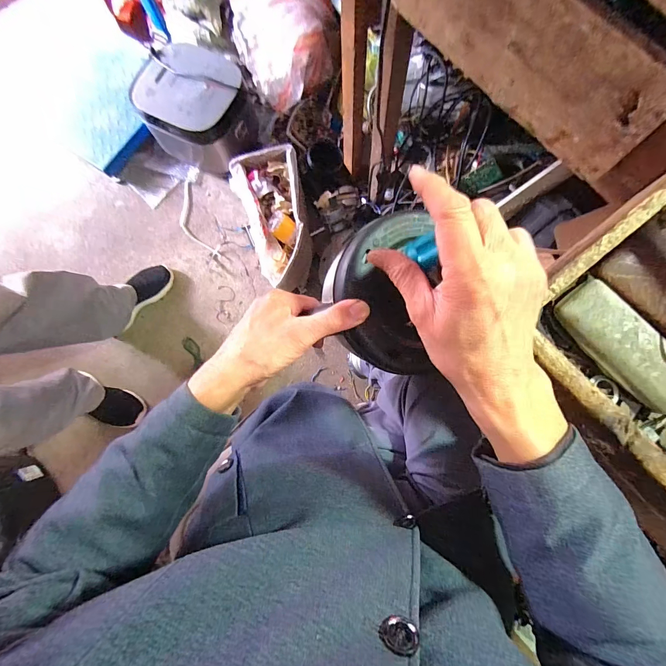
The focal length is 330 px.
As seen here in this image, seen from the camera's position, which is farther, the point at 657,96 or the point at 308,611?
the point at 657,96

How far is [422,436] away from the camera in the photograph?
404 millimetres

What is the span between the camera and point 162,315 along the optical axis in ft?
3.486

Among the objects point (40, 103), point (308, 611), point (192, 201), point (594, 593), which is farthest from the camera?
point (40, 103)

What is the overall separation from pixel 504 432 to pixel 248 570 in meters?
0.188

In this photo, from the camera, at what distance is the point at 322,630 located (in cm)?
18.4

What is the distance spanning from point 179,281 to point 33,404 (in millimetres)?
489

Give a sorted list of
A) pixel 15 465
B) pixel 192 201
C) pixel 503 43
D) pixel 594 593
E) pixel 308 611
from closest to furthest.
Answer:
pixel 308 611 < pixel 594 593 < pixel 503 43 < pixel 15 465 < pixel 192 201

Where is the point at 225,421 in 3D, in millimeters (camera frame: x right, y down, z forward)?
(-94, 78, 292)

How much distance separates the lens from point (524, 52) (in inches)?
14.40

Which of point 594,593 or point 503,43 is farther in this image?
point 503,43

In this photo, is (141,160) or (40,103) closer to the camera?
(141,160)

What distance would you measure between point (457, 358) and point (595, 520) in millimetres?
139

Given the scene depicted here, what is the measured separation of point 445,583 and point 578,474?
0.142 metres

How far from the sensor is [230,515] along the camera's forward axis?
1.089ft

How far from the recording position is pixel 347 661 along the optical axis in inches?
6.63

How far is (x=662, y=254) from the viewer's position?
332mm

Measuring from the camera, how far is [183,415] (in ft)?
0.867

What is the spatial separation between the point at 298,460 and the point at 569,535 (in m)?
0.264

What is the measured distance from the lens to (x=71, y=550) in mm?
247

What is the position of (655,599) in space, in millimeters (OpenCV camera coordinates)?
(208, 172, 215)

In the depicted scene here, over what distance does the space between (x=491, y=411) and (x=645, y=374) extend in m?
0.227

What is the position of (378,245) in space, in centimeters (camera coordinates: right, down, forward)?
(4.0, -7.6, 29.1)
